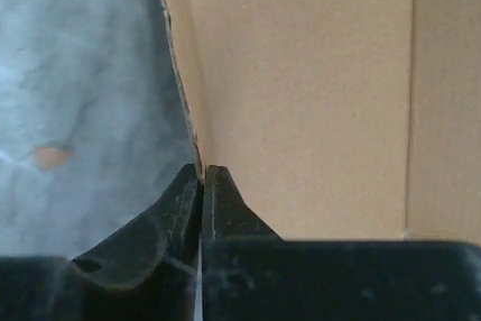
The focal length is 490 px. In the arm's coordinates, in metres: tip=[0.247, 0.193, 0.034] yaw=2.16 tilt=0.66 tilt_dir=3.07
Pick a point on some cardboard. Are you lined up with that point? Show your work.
Cardboard: pixel (427, 1)
Going straight down, the gripper lands at: (174, 145)
Offset right in the picture ≈ 0.097 m
Offset up in the picture ≈ 0.046 m
Picture right, in the arm's axes = (cos(yaw), sin(yaw)) = (cos(2.16), sin(2.16)) = (-0.556, 0.831)
Picture up, in the arm's axes = (-sin(yaw), cos(yaw)) = (-0.831, -0.556)
Move = offset right × picture right + offset up × picture up = 0.097 × (-0.556, 0.831) + 0.046 × (-0.831, -0.556) = (-0.092, 0.055) m
New position = tip + move = (0.247, 0.193) + (-0.092, 0.055) = (0.155, 0.248) m
Distance to move = √((-0.092)² + 0.055²) = 0.107 m
Lined up (within 0.02 m)? 0.107 ≥ 0.02, so no
